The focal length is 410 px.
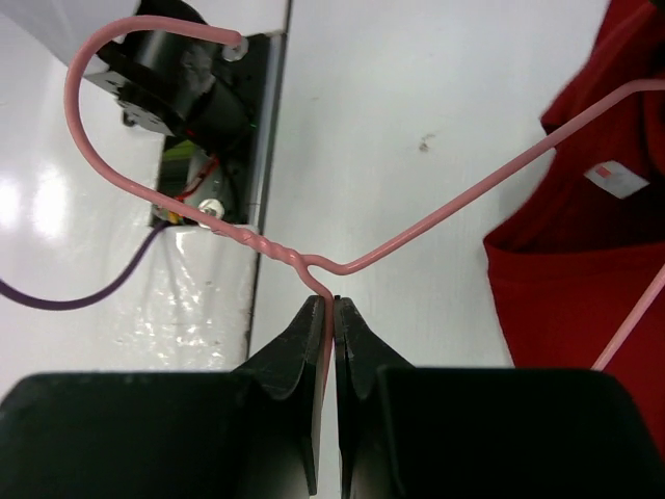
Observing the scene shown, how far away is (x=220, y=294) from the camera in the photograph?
364 millimetres

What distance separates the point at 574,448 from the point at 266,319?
1.068ft

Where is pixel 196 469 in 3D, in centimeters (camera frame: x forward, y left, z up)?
(3.4, 1.1, -1.8)

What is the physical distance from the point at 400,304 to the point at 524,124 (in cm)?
16.2

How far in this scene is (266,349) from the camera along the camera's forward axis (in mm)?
94

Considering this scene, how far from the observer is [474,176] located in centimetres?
30.7

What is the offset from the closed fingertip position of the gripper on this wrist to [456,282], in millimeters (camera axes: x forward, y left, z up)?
(146, -92, -4)

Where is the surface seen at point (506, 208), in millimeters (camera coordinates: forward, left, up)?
(293, -128, 28)

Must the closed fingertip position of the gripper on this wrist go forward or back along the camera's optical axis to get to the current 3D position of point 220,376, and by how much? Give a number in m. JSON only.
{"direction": "back", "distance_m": 0.108}

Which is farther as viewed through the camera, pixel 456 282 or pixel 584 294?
pixel 456 282

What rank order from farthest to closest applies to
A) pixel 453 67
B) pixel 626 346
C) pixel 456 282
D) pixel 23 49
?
pixel 23 49 > pixel 453 67 > pixel 456 282 > pixel 626 346

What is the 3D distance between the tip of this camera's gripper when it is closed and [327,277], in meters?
0.184

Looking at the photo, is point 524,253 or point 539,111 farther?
point 539,111

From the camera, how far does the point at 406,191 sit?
324 millimetres

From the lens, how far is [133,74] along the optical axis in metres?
0.266

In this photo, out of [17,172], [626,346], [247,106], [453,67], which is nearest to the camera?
[626,346]

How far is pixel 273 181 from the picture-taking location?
1.225ft

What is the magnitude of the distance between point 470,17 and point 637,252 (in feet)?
0.742

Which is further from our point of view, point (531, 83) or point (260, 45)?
point (260, 45)

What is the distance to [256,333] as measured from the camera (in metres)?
0.345

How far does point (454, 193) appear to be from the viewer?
0.310 metres

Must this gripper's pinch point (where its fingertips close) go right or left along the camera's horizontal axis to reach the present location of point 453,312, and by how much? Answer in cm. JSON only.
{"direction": "right", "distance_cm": 8.9}

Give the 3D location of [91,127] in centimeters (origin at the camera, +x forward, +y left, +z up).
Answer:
(48.8, 28.5, 14.5)

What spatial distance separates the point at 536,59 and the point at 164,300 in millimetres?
377

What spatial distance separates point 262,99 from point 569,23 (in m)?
0.262

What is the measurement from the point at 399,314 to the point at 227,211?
18.3cm

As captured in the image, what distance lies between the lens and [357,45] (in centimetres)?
37.2
